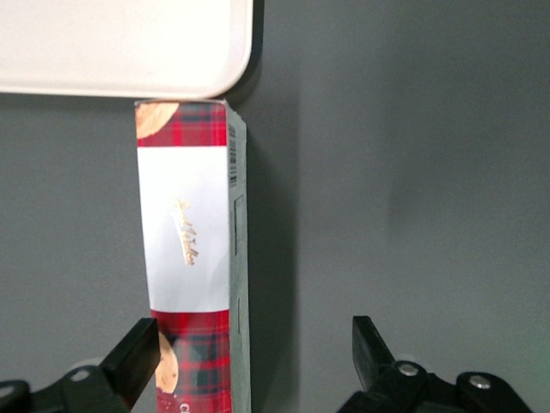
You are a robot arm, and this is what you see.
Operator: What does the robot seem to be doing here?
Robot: It seems to be positioning its gripper near the plaid and white box, perhaps to pick it up.
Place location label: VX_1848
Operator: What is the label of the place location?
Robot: The place location label is VX_1848.
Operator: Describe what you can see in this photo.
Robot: A long box with a white panel and red plaid sections lies on a plain grey surface. A pale, round-cornered object like a tray is partly in view at the top left. Two black gripper fingers reach in from the bottom edge.
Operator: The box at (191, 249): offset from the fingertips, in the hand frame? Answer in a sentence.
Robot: The move is 1.0 inches left, 1.5 inches up and 0.4 inches back.
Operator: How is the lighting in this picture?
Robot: Fairly dim, with soft shadows and a bright top left.
